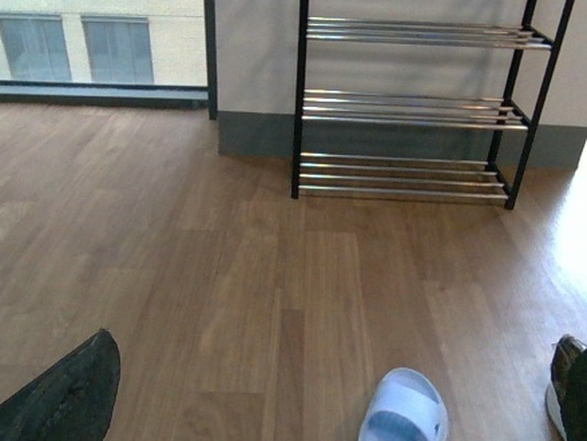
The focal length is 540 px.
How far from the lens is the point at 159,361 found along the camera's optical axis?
2.481ft

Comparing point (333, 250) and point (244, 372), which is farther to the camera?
point (333, 250)

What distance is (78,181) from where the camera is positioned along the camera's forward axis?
1.234 m

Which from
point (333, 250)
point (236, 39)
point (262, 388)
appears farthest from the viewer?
point (236, 39)

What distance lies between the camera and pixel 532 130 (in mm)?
1216

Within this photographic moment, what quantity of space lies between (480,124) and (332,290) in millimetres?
666

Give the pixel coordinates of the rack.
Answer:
[417, 110]

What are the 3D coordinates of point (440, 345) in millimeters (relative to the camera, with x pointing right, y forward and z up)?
(221, 800, -188)

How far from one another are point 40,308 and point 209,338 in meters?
0.288

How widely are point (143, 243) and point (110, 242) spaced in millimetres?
65

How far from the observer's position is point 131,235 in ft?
3.408

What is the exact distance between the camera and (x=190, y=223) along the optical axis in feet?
3.536

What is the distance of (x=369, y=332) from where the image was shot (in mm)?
820

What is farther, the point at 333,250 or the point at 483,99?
the point at 483,99

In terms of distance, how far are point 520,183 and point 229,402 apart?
0.865 m

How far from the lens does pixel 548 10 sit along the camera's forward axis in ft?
4.008

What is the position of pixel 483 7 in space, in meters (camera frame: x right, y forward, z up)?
(0.430, 1.228, 0.483)

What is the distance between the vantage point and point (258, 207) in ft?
3.752
